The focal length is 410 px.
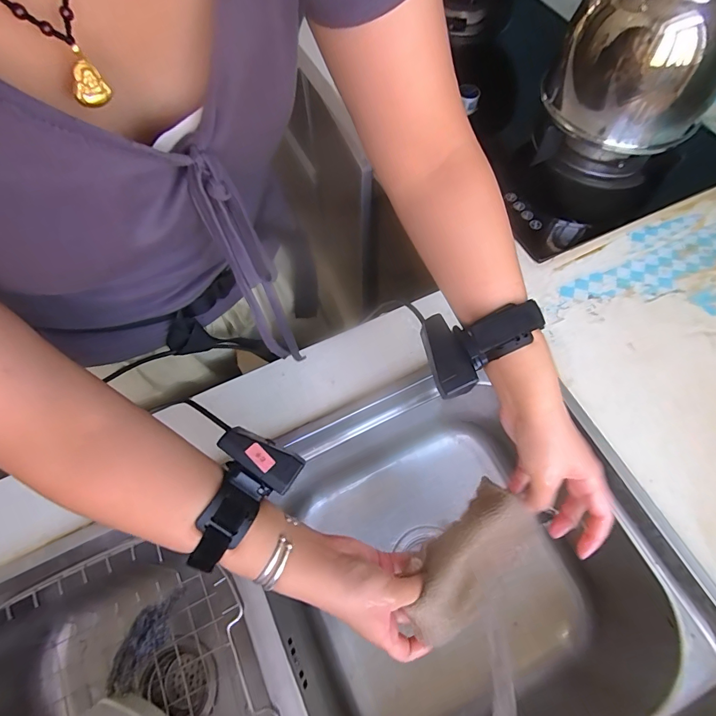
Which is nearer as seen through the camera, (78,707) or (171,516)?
(171,516)

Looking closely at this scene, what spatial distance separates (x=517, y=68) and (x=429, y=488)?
893 mm

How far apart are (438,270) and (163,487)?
27.7cm

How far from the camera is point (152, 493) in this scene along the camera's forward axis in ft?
0.93

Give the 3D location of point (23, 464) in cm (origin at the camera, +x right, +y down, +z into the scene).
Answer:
(-21.6, 6.9, 26.3)

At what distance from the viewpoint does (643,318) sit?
0.53 m

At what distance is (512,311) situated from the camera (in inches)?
12.95

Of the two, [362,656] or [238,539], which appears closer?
[238,539]

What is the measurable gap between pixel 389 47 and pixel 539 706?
676mm

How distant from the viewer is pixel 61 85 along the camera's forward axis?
165mm

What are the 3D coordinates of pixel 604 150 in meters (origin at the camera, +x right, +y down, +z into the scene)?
(0.366, -0.307, 0.604)

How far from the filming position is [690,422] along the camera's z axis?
1.538 feet

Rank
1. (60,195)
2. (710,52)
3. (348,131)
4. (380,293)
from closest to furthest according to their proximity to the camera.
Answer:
(60,195) → (710,52) → (348,131) → (380,293)

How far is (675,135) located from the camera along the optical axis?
1.742ft

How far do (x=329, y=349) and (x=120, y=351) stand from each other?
0.732 feet

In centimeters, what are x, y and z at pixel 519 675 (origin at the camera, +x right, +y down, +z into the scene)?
(20.3, 39.9, 51.2)

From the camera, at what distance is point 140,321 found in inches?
14.67

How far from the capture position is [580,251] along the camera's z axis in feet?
1.90

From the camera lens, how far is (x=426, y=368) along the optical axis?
497mm

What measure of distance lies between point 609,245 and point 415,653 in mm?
566

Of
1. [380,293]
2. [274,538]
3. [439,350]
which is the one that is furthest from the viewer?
[380,293]

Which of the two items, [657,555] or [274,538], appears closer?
[274,538]

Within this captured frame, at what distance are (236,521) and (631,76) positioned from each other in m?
0.68
